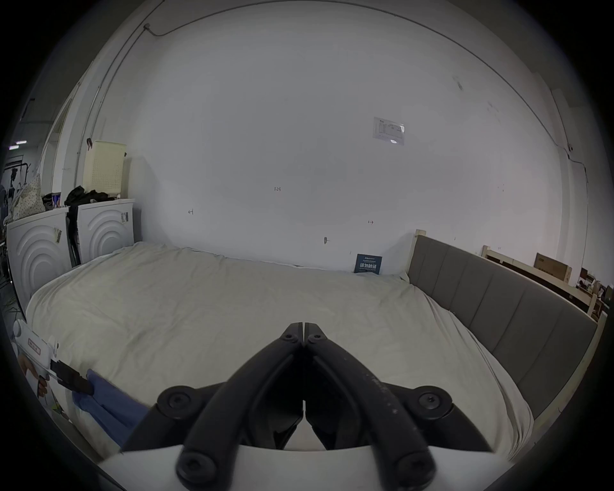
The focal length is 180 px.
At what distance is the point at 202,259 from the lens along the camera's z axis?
3.161ft

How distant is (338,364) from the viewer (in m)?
0.064

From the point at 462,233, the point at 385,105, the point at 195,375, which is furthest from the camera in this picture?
the point at 462,233

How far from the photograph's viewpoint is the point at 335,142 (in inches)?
39.50

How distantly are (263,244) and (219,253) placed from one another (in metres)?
0.337

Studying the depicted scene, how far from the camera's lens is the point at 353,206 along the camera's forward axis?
1.090m

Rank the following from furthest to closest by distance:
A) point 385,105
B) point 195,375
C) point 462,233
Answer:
point 462,233 → point 385,105 → point 195,375

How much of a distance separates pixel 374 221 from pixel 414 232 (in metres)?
0.309

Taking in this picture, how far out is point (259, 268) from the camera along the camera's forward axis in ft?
3.220

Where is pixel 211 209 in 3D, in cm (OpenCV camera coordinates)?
(-65.8, -25.5, 112.8)

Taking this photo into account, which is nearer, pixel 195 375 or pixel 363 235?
pixel 195 375

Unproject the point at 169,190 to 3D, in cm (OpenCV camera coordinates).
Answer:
(-106.7, -43.1, 110.7)

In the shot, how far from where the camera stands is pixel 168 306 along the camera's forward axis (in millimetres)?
493

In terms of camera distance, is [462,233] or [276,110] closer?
[276,110]

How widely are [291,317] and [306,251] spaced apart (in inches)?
24.09

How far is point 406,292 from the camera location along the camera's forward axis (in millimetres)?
836

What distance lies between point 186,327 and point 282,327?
302 mm

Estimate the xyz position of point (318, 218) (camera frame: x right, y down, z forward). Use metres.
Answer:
(0.071, -0.171, 1.115)

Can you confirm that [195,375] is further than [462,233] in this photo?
No

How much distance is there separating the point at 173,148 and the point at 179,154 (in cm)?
10.1

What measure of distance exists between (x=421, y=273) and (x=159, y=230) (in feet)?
6.303

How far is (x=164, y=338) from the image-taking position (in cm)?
36.0

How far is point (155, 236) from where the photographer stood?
1192mm
